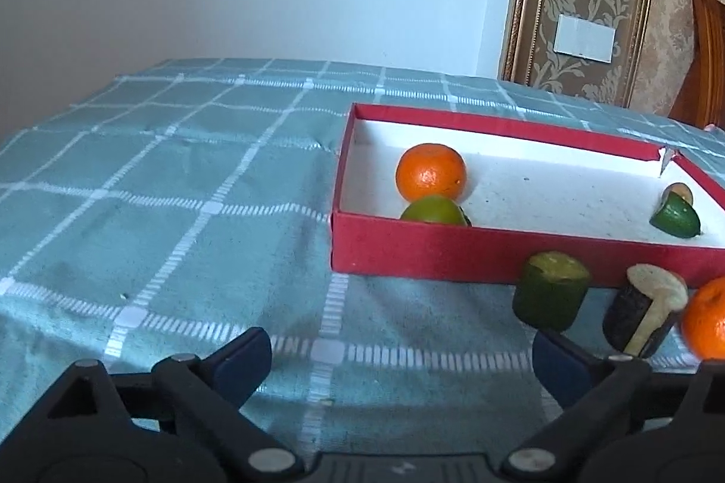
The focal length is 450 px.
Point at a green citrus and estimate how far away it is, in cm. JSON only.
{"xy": [433, 209], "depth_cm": 21.6}
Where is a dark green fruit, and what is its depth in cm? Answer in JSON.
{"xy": [675, 216], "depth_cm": 28.6}
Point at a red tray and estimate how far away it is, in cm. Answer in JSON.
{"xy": [473, 252], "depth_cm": 20.9}
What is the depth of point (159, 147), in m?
0.320
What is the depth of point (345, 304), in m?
0.198
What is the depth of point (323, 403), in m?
0.148
